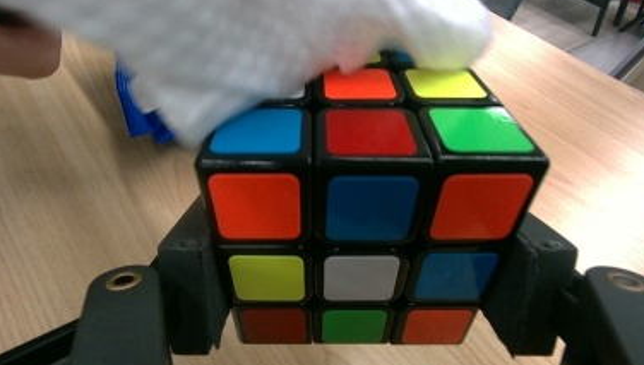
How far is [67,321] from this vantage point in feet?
0.456

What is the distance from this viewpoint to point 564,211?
0.246 metres

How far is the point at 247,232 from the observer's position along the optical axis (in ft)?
0.232

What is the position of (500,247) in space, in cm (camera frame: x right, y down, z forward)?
(3.6, 1.3, 7.4)

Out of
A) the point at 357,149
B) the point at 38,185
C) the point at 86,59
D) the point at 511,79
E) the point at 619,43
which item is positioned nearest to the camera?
the point at 357,149

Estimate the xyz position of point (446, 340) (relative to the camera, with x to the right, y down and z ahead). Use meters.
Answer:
(0.031, 0.039, 0.093)

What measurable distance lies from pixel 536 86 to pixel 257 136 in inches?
15.10

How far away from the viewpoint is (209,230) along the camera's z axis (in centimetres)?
7.2

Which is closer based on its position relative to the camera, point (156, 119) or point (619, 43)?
point (156, 119)

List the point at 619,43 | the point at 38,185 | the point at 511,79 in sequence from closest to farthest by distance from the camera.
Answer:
the point at 38,185, the point at 511,79, the point at 619,43

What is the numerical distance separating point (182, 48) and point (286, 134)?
0.108ft

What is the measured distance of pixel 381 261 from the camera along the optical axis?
2.97 inches

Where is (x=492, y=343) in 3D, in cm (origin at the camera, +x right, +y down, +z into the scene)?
(7.8, 7.4, 17.1)

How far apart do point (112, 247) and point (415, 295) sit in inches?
5.48

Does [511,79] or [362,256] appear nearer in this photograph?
[362,256]

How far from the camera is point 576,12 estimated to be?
2.994m

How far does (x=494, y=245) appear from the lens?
0.074m

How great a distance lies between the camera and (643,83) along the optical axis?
1.303 metres

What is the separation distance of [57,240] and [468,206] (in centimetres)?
17.0

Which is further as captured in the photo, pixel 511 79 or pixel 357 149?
pixel 511 79

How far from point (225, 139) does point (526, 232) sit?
0.202 feet

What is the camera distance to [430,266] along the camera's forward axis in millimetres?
77

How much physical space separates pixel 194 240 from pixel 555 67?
1.522ft
